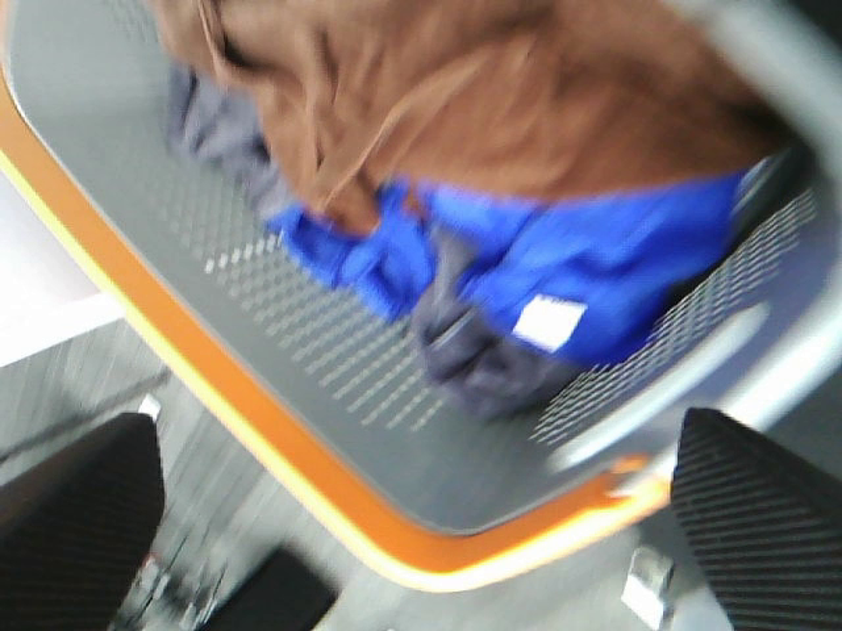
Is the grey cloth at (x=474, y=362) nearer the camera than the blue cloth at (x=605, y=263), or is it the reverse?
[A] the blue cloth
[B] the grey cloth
A
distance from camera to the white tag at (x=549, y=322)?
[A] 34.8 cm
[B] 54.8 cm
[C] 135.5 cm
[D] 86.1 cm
A
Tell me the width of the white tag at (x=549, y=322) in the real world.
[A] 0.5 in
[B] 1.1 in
B
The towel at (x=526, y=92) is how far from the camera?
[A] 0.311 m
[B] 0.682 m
A
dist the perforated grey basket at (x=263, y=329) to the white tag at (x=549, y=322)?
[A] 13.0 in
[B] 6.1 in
B
